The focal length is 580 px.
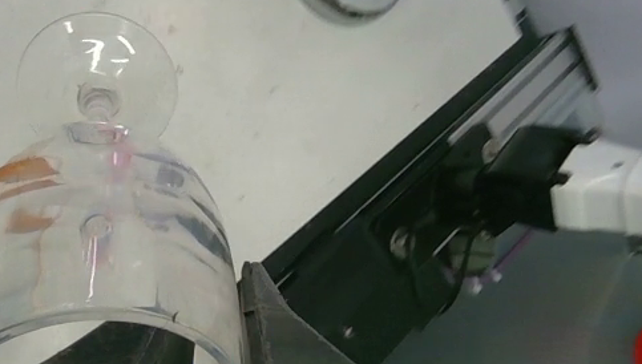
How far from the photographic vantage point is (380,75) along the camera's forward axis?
1.958ft

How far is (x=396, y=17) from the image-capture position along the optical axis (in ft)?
2.014

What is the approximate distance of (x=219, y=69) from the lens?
1.617 ft

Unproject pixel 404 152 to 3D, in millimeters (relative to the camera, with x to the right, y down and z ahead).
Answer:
(84, -30, 611)

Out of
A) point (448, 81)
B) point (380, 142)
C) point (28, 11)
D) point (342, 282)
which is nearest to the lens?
point (28, 11)

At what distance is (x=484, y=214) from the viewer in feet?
1.805

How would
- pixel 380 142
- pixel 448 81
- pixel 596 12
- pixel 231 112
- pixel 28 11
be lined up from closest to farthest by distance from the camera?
pixel 28 11 → pixel 231 112 → pixel 380 142 → pixel 448 81 → pixel 596 12

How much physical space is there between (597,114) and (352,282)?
44.9 centimetres

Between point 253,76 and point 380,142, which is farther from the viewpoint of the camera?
point 380,142

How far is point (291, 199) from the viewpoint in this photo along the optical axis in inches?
20.73

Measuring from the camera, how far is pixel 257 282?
4.79 inches

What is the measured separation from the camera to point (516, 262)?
27.49 inches

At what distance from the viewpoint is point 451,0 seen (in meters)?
0.661

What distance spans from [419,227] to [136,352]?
541 mm

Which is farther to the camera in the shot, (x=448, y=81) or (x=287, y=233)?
(x=448, y=81)

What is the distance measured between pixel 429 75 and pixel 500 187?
0.170 meters

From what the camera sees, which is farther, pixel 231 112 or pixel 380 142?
pixel 380 142

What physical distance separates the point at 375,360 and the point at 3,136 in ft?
1.281

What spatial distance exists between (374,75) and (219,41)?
17.0 cm

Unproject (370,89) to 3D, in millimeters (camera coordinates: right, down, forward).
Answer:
(47, -91, 588)

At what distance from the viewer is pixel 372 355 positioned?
56.3 cm

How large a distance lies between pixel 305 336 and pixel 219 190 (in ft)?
1.320

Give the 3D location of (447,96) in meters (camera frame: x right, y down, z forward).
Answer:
(0.133, -0.092, 0.649)
